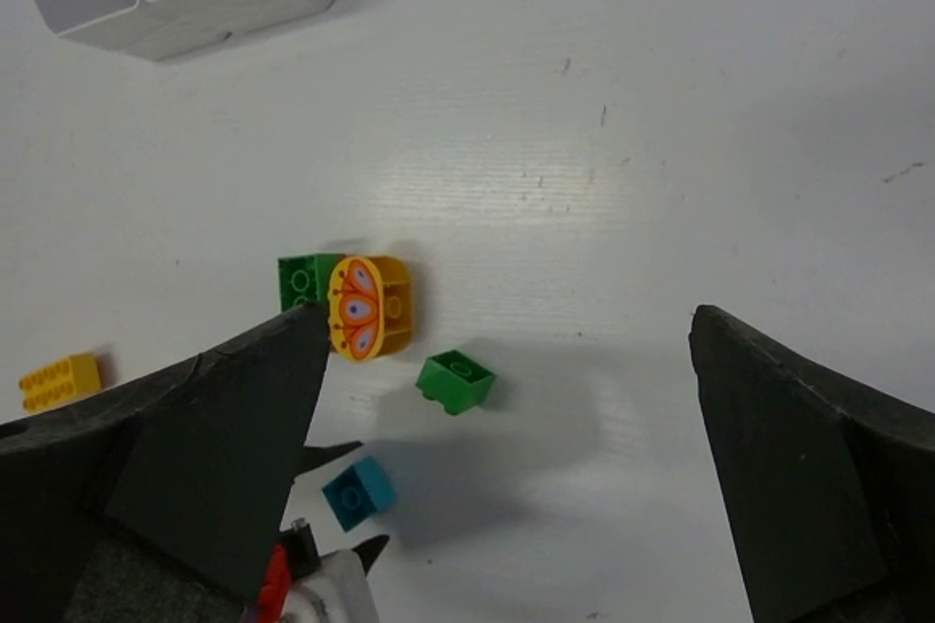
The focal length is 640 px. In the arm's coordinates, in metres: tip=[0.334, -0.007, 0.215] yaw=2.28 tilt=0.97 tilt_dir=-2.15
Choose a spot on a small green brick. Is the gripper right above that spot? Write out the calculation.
Small green brick: pixel (454, 380)
Where the gripper would land: (672, 287)
Offset right in the picture: about -0.115 m
Offset up in the picture: about -0.051 m
Picture right, in the arm's axes = (cos(yaw), sin(yaw)) = (cos(2.28), sin(2.28)) = (-0.651, 0.759)
Picture up, in the arm's axes = (-sin(yaw), cos(yaw)) = (-0.759, -0.651)
Move = offset right * picture right + offset up * picture up = -0.115 * (-0.651, 0.759) + (-0.051) * (-0.759, -0.651) = (0.114, -0.054) m
Target = tip + move = (0.334, -0.007) + (0.114, -0.054) = (0.448, -0.061) m
Length of the move = sqrt(0.114^2 + (-0.054)^2) = 0.126 m
Lined up (within 0.02 m)? 0.126 >= 0.02, so no
